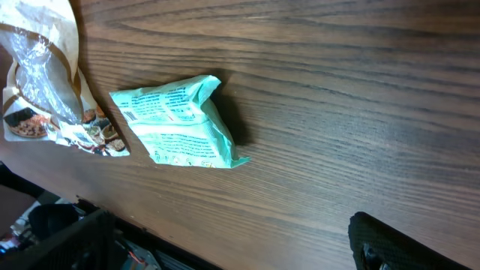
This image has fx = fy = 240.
In the photo, does the barcode at pixel (129, 115) appear to the left of the hand? -> Yes
Estimate the sideways and vertical offset of the teal packet at pixel (169, 111) from the gripper's line of sight. Give it in m. A rough figure will do. -> 0.05 meters to the left, then 0.01 meters up
How far must the jaws travel forward to reach the level of the barcode at pixel (129, 115) in m? A rough figure will do. -> Roughly 0.13 meters
